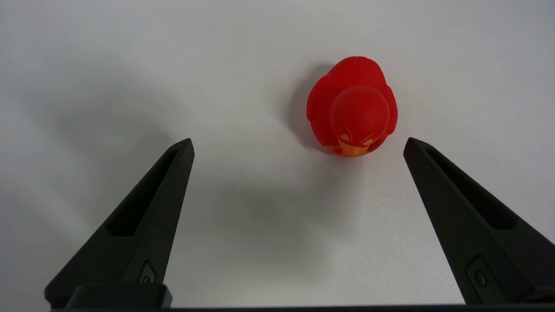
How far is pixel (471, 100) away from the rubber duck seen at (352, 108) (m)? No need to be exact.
0.09
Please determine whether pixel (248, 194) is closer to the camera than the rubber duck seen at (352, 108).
nope
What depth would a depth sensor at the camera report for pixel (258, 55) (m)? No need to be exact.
0.17
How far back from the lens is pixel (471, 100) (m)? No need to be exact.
0.16
